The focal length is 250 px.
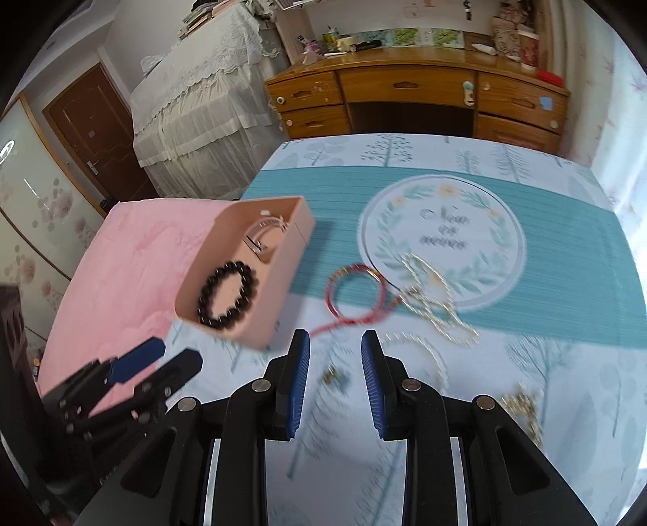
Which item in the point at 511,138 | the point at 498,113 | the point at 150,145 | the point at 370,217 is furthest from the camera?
the point at 150,145

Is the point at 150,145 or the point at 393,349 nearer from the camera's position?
the point at 393,349

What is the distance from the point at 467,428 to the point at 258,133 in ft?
4.187

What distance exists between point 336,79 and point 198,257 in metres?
0.861

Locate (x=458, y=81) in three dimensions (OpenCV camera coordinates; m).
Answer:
(0.412, -0.648, 0.549)

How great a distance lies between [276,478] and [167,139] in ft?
5.908

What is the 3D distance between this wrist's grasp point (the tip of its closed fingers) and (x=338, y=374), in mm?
101

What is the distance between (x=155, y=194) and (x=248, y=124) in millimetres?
2333

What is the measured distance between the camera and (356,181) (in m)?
0.351

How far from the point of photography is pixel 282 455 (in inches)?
7.30

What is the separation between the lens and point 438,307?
0.223 meters

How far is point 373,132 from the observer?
90.1 centimetres

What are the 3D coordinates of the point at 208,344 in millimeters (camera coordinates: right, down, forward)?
(-153, 82, 269)

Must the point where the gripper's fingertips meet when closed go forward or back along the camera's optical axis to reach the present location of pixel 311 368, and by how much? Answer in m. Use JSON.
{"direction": "forward", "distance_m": 0.097}

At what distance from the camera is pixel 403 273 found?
0.831 feet

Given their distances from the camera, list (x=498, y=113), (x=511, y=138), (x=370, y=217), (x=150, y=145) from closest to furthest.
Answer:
(x=370, y=217)
(x=498, y=113)
(x=511, y=138)
(x=150, y=145)

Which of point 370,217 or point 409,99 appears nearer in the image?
point 370,217

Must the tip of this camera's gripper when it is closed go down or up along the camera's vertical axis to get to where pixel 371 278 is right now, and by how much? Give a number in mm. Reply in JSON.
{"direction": "up", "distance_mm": 35}

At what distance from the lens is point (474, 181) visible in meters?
0.296

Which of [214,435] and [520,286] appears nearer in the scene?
[214,435]

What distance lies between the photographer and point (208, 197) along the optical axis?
4.976 feet

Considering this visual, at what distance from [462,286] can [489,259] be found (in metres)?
0.049

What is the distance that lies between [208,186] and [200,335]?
151.1cm

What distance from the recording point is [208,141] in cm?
109.7

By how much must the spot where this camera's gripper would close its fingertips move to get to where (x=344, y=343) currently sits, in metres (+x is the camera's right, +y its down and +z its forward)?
(0.009, 0.026, 0.101)

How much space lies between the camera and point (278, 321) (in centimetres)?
26.1

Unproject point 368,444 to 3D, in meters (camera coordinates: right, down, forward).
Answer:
(0.029, 0.141, 0.176)
